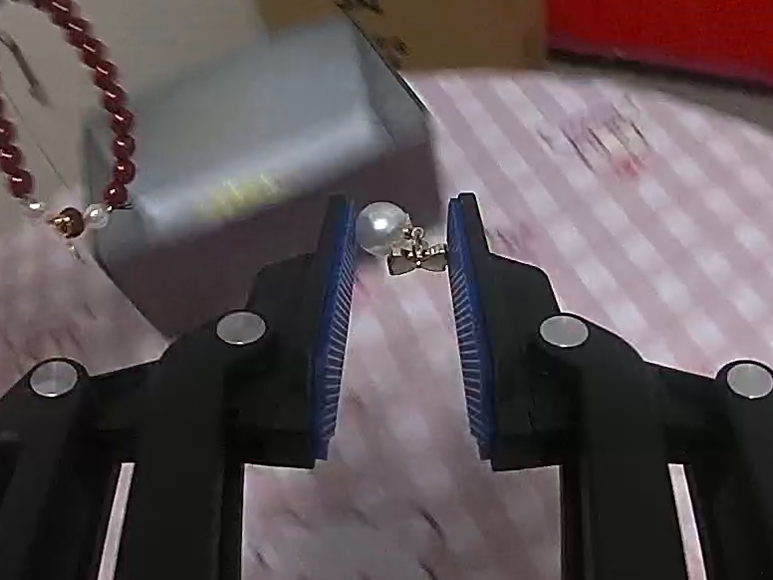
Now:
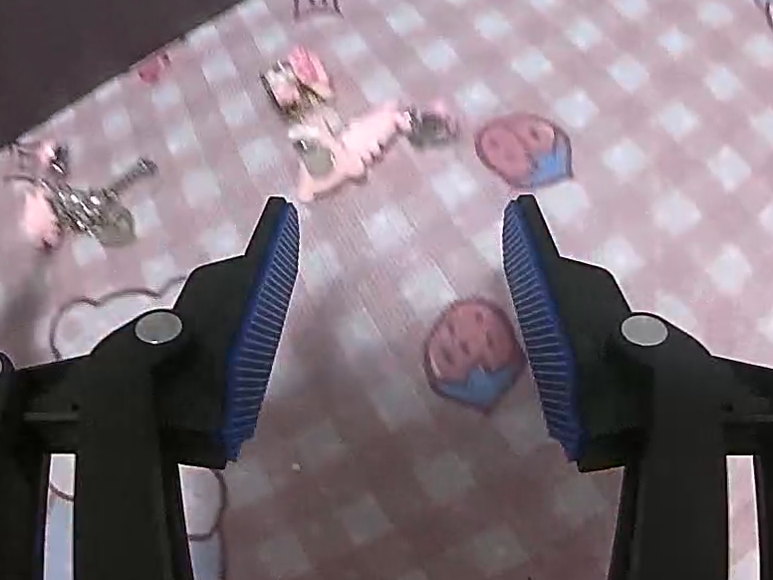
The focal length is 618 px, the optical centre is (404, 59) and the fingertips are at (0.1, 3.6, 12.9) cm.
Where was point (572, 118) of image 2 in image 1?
[703, 344]
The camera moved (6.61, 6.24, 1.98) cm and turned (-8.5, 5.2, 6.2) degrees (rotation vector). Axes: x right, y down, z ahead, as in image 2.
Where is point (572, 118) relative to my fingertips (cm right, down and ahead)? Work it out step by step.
Same point in image 1: (703, 344)
Lens distortion: too large to triangulate
Depth ≈ 19.8 cm
Right of the camera = (x − centre x) × depth / focal length = (572 − 404) × 19.8 / 618 = 5.4 cm
Down from the camera = (y − centre y) × depth / focal length = (118 − 59) × 19.8 / 618 = 1.9 cm
From the fingertips = (right, down, depth) − fingertips = (5.4, 1.9, 19.8) − (0.1, 3.6, 12.9) = (5.3, -1.7, 6.9) cm
Would closing now pinch that exact spot? no
